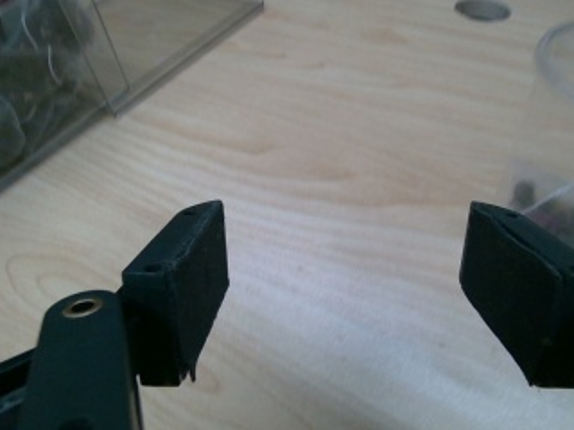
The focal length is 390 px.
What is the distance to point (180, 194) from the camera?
8.58 inches

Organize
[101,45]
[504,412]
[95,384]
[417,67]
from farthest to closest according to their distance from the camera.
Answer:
[417,67]
[101,45]
[504,412]
[95,384]

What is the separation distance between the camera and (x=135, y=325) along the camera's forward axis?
2.80 inches

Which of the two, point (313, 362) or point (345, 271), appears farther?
point (345, 271)

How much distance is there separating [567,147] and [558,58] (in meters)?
0.041

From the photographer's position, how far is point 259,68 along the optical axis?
0.974ft

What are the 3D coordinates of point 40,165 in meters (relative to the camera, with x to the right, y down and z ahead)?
(-0.145, -0.029, 0.240)

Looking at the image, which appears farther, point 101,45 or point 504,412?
point 101,45

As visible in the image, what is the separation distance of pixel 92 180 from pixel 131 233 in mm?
51

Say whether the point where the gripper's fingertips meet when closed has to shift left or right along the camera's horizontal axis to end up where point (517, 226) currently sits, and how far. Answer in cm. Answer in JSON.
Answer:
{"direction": "right", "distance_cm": 3.4}

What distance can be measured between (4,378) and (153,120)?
0.727ft

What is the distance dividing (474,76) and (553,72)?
0.564 feet

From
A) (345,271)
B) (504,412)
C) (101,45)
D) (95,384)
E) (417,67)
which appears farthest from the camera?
(417,67)

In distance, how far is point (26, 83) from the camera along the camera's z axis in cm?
21.8

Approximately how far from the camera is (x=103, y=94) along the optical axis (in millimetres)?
253

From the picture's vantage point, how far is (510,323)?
0.258ft

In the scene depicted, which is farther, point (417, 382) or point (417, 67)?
point (417, 67)

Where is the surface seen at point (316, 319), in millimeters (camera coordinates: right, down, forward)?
(13, 45, 167)

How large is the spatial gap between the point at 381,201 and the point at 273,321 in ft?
0.283

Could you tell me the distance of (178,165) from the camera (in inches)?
9.16

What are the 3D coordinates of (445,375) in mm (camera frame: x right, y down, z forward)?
(62, 63, 148)

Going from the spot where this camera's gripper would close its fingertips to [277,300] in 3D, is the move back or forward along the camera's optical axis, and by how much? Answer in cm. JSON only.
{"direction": "forward", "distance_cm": 6.2}

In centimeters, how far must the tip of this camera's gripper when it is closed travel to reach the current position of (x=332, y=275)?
7.2

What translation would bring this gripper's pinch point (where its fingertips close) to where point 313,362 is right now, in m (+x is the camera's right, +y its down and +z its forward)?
(-0.006, 0.053, 0.044)

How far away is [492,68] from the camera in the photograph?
11.12 inches

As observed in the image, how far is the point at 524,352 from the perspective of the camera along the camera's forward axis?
74 millimetres

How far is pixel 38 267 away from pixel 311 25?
276mm
